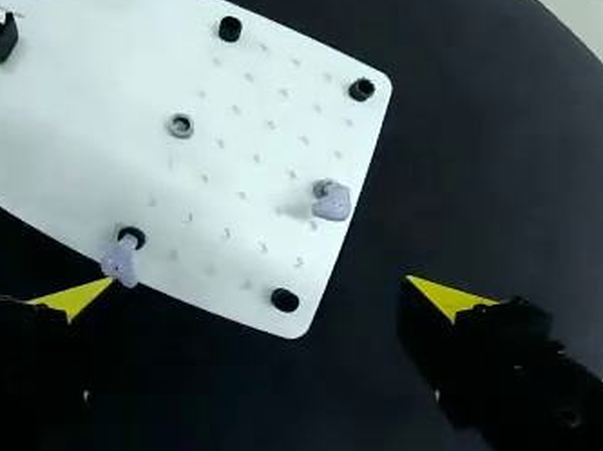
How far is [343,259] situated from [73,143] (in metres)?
0.155

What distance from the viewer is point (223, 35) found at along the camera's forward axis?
0.183 meters

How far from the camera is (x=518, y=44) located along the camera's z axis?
0.855ft

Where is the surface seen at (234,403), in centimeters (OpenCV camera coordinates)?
(-3.5, 10.0, 19.4)

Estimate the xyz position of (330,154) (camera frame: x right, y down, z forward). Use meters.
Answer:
(0.016, -0.038, 0.204)

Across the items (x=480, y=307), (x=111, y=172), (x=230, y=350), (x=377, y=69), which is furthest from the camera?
(x=377, y=69)

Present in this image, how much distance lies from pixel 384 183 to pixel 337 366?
109 mm

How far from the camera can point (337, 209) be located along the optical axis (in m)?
0.170

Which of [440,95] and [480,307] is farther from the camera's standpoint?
[440,95]

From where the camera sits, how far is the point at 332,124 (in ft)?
0.673

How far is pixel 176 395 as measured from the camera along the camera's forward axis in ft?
0.609

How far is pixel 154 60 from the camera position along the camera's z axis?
17.7 centimetres

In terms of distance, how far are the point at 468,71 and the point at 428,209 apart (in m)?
0.107

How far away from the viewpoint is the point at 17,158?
0.156 meters

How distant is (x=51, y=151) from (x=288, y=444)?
210 millimetres

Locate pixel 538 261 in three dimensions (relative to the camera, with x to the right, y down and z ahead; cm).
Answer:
(18.5, 3.7, 26.0)

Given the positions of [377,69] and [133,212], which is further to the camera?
[377,69]

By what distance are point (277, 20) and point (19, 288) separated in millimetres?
211

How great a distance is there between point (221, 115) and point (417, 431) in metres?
0.239

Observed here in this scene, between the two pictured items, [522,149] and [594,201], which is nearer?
[522,149]

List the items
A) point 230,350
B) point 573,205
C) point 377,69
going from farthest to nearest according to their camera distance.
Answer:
point 573,205 → point 377,69 → point 230,350

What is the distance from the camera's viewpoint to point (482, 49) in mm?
246

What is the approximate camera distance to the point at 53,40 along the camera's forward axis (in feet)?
0.523
